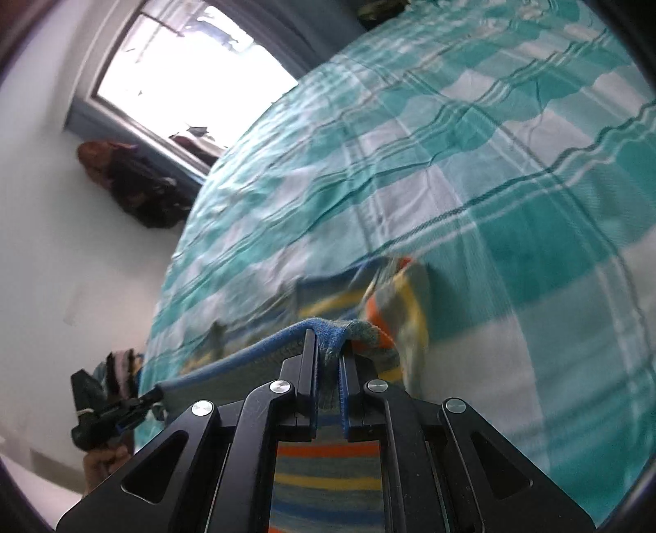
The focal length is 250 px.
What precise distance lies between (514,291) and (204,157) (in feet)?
10.282

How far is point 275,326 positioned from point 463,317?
189mm

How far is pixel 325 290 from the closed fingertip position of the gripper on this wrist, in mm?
113

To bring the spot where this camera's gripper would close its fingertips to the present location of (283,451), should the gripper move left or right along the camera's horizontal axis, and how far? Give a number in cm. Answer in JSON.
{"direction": "left", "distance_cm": 3.9}

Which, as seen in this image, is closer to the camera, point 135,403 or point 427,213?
point 427,213

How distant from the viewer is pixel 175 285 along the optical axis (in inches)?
26.91

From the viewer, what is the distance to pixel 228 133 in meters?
2.680

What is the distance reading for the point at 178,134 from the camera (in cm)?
226.4

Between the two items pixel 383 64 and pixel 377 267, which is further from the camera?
pixel 383 64

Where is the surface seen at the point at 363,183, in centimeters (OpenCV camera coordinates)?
(4.5, -10.6, 29.0)

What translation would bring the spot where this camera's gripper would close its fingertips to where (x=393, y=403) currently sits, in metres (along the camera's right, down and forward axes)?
(0.019, 0.002, -0.064)

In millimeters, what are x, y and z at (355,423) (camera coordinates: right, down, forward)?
(9, 44, 64)

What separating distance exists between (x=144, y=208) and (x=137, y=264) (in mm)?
559

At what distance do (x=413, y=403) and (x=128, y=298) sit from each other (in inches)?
92.90

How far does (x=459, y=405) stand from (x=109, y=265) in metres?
2.467

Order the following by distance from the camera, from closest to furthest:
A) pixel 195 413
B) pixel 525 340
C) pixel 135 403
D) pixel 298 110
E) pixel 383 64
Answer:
pixel 195 413, pixel 525 340, pixel 135 403, pixel 383 64, pixel 298 110

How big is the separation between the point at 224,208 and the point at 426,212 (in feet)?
1.959

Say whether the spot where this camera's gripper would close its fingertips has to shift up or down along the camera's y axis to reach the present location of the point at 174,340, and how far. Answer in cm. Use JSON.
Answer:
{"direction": "down", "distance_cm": 11.9}

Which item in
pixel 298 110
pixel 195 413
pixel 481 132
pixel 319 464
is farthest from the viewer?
pixel 298 110

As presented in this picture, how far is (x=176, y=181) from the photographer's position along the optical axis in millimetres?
2102

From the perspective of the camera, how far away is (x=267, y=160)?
1.983ft

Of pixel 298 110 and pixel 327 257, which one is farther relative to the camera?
pixel 298 110

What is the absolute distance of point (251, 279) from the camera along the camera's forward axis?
1.154 feet

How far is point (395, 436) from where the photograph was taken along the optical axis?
5.1cm

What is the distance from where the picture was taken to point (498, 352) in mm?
125

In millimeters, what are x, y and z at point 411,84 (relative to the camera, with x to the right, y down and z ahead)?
(153, -336, 345)

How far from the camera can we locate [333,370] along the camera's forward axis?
0.099m
